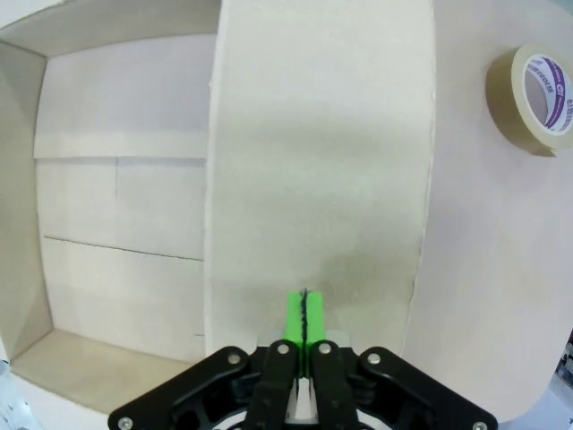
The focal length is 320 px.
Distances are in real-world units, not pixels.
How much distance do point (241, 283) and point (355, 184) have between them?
3.57 inches

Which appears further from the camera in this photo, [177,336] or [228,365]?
[177,336]

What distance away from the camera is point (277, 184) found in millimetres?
180

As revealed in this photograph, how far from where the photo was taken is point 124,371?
0.944 feet

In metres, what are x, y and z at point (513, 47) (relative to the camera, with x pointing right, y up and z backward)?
(0.250, 0.194, -0.250)

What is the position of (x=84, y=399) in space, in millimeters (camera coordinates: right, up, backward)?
(-197, -172, -233)

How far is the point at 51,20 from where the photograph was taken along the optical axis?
18.5 centimetres

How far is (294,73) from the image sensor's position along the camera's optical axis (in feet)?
0.55

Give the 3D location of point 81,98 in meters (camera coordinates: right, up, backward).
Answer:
(-0.221, 0.133, -0.275)

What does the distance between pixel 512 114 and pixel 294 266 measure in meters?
0.25

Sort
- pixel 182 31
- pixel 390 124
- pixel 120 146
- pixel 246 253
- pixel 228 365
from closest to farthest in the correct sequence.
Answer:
pixel 228 365
pixel 390 124
pixel 246 253
pixel 182 31
pixel 120 146

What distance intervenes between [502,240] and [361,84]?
0.803ft

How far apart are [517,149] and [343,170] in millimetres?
239

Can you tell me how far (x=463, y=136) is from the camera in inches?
10.73

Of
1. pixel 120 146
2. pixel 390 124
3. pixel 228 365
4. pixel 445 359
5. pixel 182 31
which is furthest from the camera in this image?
pixel 445 359

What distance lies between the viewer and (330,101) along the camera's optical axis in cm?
16.9

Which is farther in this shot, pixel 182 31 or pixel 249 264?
pixel 182 31

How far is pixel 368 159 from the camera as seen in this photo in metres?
0.17

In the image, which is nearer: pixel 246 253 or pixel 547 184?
pixel 246 253

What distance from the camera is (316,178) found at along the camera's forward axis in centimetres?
17.7

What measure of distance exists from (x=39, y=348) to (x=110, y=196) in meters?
0.21

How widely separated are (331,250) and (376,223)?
0.03 m

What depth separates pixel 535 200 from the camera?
278 millimetres
